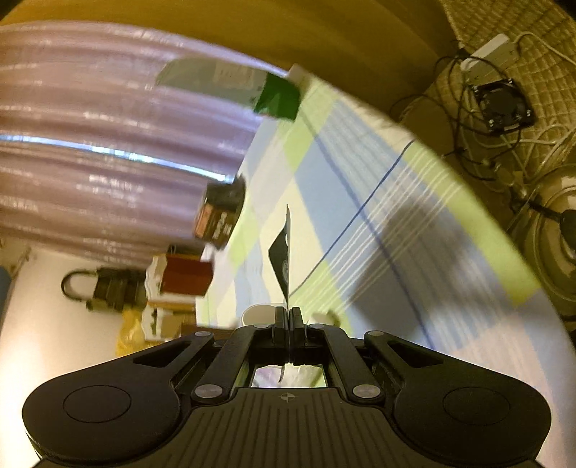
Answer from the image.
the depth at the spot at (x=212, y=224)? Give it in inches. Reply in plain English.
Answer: The range from the camera to the spot at (x=212, y=224) is 25.5 inches.
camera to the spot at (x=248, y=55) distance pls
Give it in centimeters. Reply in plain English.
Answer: The estimated depth of the spot at (x=248, y=55) from the camera is 49.5 centimeters.
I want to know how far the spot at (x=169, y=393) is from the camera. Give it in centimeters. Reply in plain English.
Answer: The spot at (x=169, y=393) sits 5.3 centimeters from the camera.
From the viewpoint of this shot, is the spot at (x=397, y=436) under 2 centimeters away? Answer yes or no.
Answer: No
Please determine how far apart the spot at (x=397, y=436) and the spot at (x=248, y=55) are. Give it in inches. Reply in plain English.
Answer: In the real scene, the spot at (x=397, y=436) and the spot at (x=248, y=55) are separated by 26.4 inches, point to point.
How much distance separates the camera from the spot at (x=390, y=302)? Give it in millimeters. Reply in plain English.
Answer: Relative to the camera, the spot at (x=390, y=302) sits at a depth of 230 millimeters.
